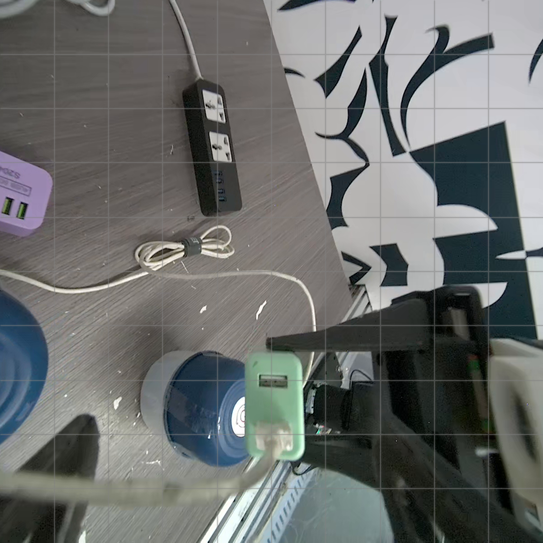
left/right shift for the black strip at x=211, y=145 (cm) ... left 2
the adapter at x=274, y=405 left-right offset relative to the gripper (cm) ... right 2
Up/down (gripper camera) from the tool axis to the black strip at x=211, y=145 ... up
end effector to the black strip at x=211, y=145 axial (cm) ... 34
